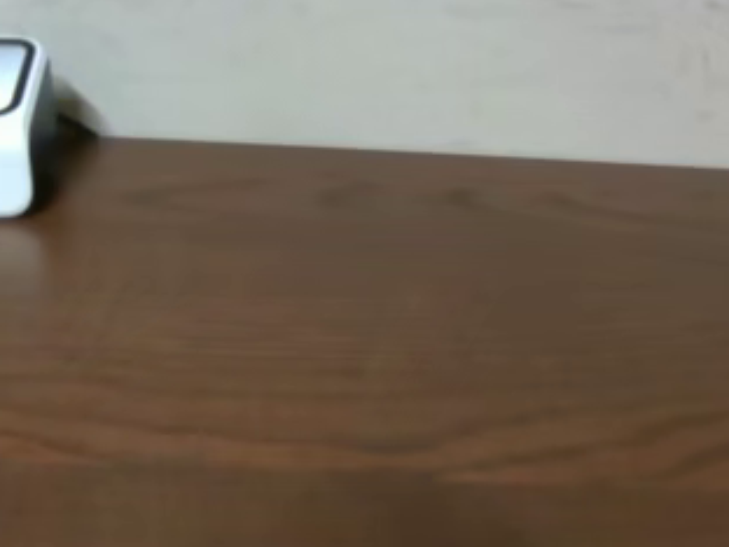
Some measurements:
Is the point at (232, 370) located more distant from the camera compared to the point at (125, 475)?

Yes

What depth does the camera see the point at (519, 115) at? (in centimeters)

59.0

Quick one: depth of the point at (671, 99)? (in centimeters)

58.2

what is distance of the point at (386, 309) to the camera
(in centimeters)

42.1

